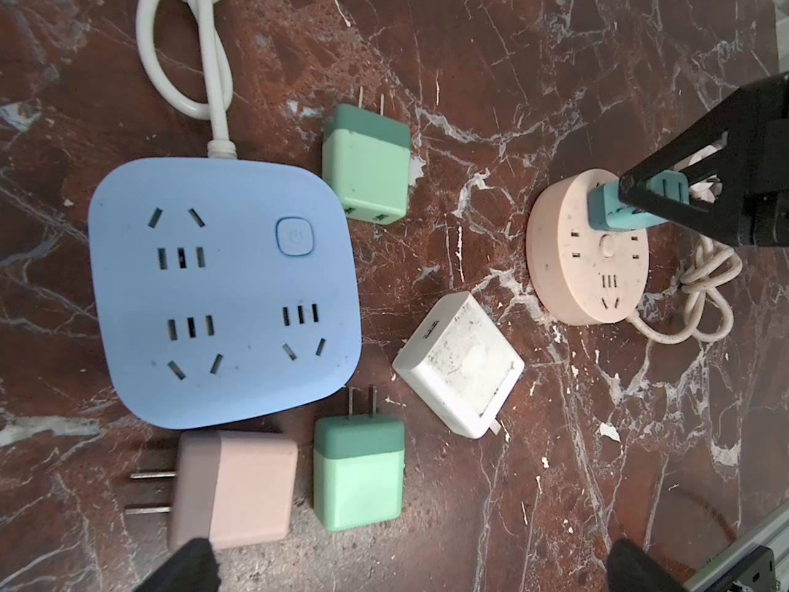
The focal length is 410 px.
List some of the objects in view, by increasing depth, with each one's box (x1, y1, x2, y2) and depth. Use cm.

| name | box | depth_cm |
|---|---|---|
| pink charger | [125, 430, 297, 550] | 16.7 |
| green charger | [314, 387, 405, 532] | 19.6 |
| green charger | [322, 104, 411, 225] | 20.2 |
| white charger | [393, 292, 525, 438] | 22.0 |
| round pink power strip | [526, 169, 649, 325] | 27.4 |

